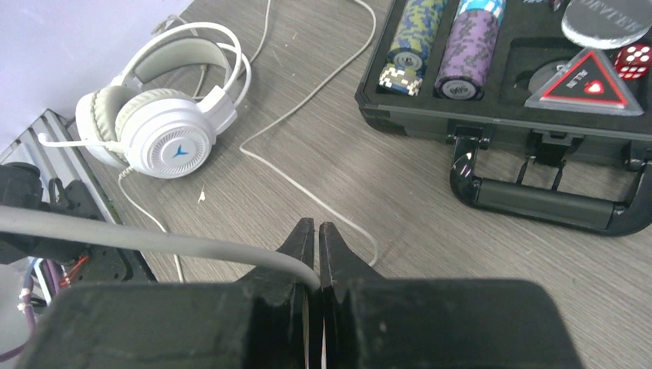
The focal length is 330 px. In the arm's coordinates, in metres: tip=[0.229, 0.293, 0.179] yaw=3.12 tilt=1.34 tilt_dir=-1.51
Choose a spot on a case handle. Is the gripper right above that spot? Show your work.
Case handle: pixel (596, 215)
Going straight down, the gripper lands at: (379, 288)
Error right in the picture ≈ 0.165 m
Error up in the picture ≈ 0.038 m
Picture right, in the arm's axes = (cos(yaw), sin(yaw)) = (cos(3.12), sin(3.12)) = (-1.000, 0.022)
Picture up, in the arm's axes = (-sin(yaw), cos(yaw)) = (-0.022, -1.000)
Move = error right × picture right + error up × picture up = 0.165 × (-1.000, 0.022) + 0.038 × (-0.022, -1.000) = (-0.166, -0.034) m
New position = tip + move = (0.229, 0.293) + (-0.166, -0.034) = (0.063, 0.259) m
Distance to move = √((-0.166)² + (-0.034)²) = 0.169 m
Lined up (within 0.02 m)? 0.169 ≥ 0.02, so no
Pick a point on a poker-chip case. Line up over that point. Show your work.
Poker-chip case: pixel (555, 136)
Going straight down, the gripper lands at: (379, 288)
Error right in the picture ≈ 0.147 m
Error up in the picture ≈ 0.092 m
Picture right, in the arm's axes = (cos(yaw), sin(yaw)) = (cos(3.12), sin(3.12)) = (-1.000, 0.022)
Picture up, in the arm's axes = (-sin(yaw), cos(yaw)) = (-0.022, -1.000)
Move = error right × picture right + error up × picture up = 0.147 × (-1.000, 0.022) + 0.092 × (-0.022, -1.000) = (-0.149, -0.089) m
New position = tip + move = (0.229, 0.293) + (-0.149, -0.089) = (0.080, 0.204) m
Distance to move = √((-0.149)² + (-0.089)²) = 0.174 m
Lined up before the move (within 0.02 m)? 0.174 ≥ 0.02, so no
